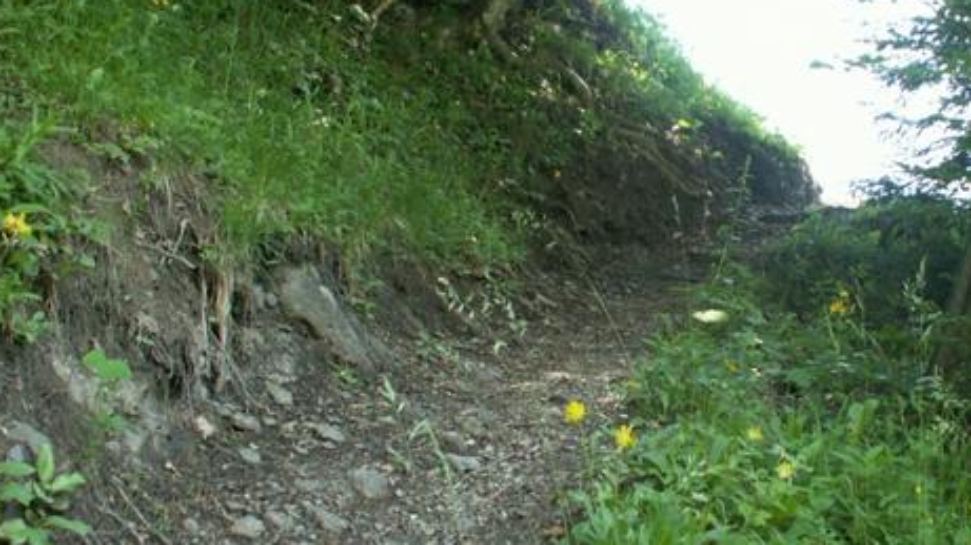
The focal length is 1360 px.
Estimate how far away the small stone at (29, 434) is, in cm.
250.0
